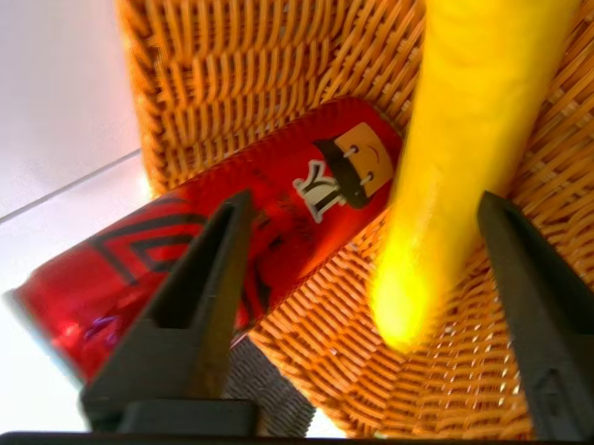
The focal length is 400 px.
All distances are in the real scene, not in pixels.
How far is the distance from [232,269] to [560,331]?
0.237 ft

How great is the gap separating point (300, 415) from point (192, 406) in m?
0.430

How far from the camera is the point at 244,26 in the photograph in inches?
6.04

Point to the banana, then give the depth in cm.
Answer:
(456, 155), 12.1 cm

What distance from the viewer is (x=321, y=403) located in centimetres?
23.2

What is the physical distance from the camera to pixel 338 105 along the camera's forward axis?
0.171m

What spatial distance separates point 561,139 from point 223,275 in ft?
0.398

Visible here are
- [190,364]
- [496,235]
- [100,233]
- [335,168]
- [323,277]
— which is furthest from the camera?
[323,277]

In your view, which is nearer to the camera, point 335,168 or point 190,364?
point 190,364

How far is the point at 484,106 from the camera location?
0.109 metres

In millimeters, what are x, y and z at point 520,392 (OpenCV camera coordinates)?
(77, 59, 131)

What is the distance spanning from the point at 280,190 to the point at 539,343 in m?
0.092

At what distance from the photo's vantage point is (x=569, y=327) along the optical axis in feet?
0.243

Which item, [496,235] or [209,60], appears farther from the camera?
[209,60]

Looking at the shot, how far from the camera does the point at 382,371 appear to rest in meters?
0.224

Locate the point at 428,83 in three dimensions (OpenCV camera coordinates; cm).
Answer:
(3.9, -4.2, 11.7)

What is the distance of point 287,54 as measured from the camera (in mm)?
172

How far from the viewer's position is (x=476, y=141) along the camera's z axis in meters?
0.116
